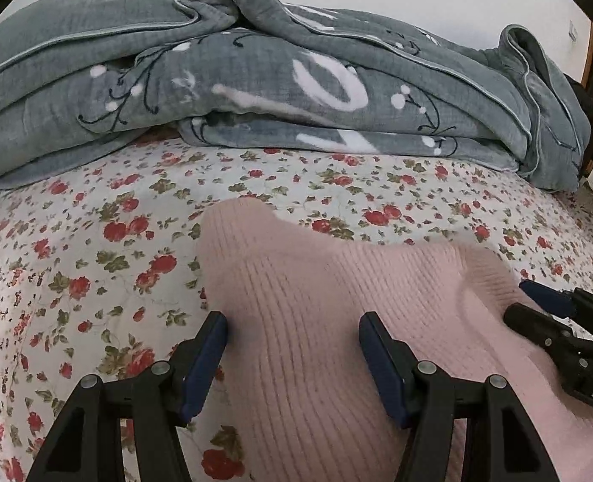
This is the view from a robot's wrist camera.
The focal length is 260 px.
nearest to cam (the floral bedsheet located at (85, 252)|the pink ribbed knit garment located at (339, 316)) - the pink ribbed knit garment
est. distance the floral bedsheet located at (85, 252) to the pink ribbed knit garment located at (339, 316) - 19.5cm
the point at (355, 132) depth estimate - 28.9cm
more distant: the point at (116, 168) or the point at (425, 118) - the point at (425, 118)
